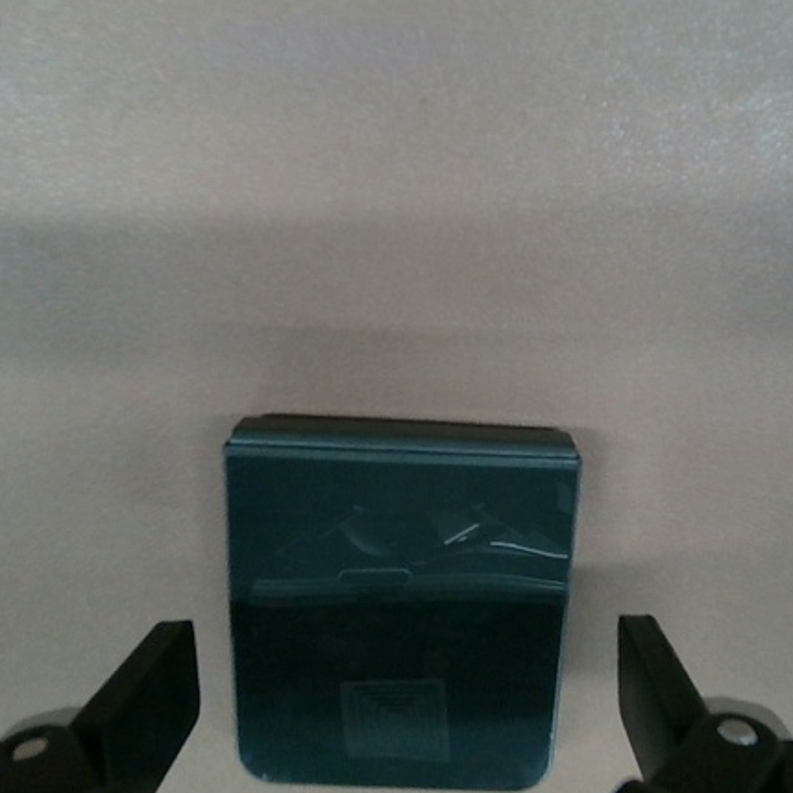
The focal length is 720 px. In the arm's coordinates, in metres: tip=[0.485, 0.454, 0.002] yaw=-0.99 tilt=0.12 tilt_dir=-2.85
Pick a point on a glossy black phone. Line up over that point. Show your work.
Glossy black phone: pixel (400, 553)
Going straight down, the gripper lands at: (408, 631)
Offset right in the image ≈ 0.001 m
Offset up in the image ≈ 0.029 m
Image right, in the arm's axes = (cos(yaw), sin(yaw)) = (cos(-0.99), sin(-0.99)) = (0.549, -0.836)
Image up, in the arm's axes = (-sin(yaw), cos(yaw)) = (0.836, 0.549)
Move = offset right · image right + offset up · image up = 0.001 · (0.549, -0.836) + 0.029 · (0.836, 0.549) = (0.025, 0.015) m
Goal = tip + move = (0.485, 0.454) + (0.025, 0.015) = (0.510, 0.469) m
Distance to move = √(0.025² + 0.015²) = 0.029 m
Lined up already (within 0.02 m)? 0.029 ≥ 0.02, so no
